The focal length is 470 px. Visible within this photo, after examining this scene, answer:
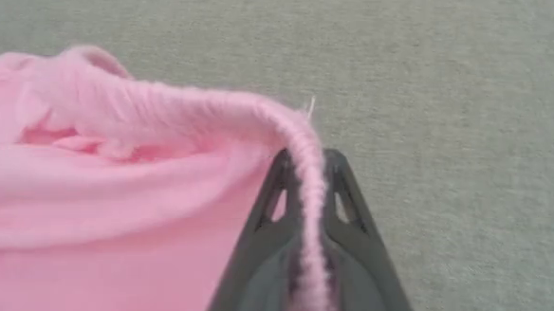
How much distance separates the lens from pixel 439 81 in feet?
0.719

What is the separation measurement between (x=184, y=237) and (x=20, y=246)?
0.067 metres

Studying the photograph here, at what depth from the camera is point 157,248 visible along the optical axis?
6.88 inches

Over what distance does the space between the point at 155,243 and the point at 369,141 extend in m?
0.101

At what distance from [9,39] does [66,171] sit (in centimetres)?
17.2

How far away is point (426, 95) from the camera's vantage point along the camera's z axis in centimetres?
21.7

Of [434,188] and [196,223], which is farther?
[434,188]

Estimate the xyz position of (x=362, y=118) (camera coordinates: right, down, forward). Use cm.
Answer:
(4.1, -1.7, 21.7)

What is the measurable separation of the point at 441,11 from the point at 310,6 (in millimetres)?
72

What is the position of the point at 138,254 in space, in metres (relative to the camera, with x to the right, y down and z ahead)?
(-0.050, 0.036, 0.177)

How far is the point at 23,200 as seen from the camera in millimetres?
185

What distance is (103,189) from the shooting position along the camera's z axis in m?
0.177

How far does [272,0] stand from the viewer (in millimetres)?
271

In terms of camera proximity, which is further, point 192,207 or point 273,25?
point 273,25

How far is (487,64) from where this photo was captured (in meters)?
0.219

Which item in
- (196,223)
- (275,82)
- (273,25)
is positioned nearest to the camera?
(196,223)

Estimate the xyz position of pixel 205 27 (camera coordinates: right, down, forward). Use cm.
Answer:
(-4.1, -7.4, 26.9)

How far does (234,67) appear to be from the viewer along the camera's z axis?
24.8cm

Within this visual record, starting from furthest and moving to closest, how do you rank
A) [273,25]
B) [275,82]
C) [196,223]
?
[273,25], [275,82], [196,223]

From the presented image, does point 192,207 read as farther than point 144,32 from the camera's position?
No

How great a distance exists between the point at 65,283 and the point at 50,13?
0.659 ft

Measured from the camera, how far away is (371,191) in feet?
0.655
